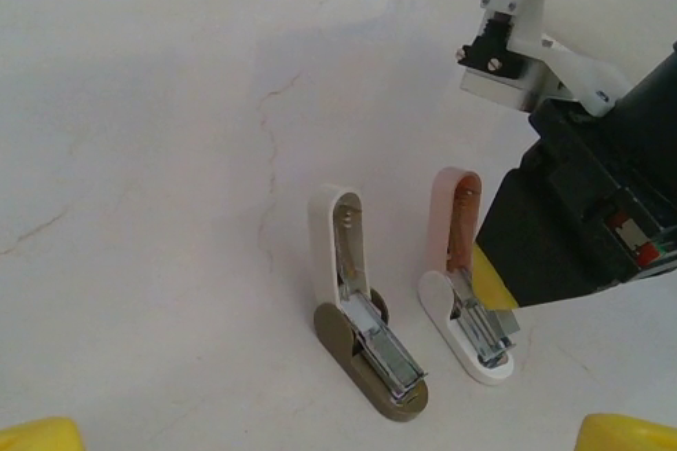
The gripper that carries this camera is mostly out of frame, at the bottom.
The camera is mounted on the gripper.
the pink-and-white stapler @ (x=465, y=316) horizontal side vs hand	right
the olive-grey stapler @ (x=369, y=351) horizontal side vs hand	right
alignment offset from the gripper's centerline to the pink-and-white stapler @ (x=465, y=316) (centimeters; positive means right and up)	[7.4, -8.7]
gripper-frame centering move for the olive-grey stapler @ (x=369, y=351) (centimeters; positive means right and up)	[2.0, -8.1]
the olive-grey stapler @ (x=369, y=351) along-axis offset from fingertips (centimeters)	13.4
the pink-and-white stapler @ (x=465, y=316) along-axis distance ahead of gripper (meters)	0.171
